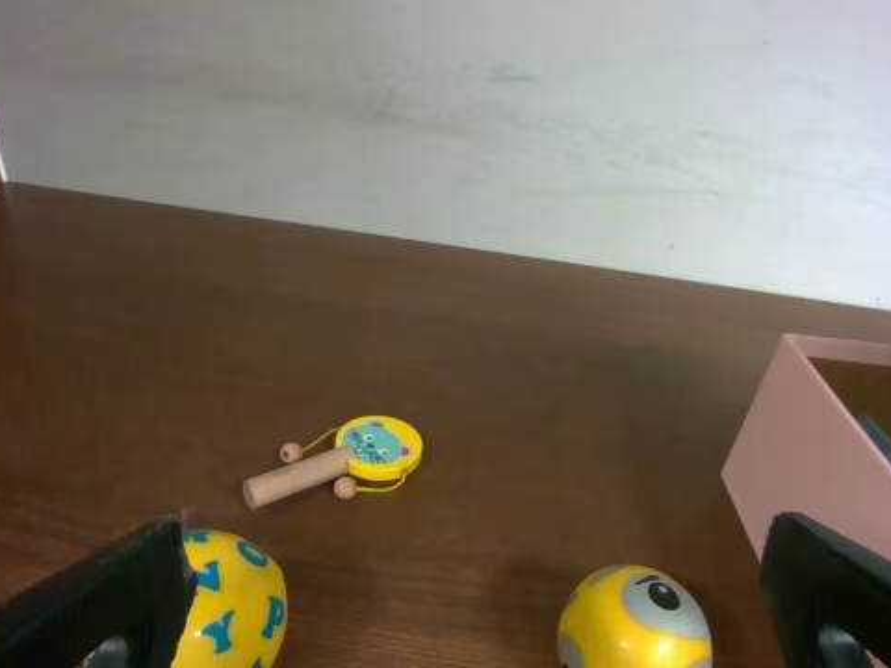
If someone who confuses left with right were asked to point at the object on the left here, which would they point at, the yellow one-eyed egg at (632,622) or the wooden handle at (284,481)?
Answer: The yellow one-eyed egg
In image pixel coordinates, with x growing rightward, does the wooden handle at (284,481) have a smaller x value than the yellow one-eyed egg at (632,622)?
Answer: Yes
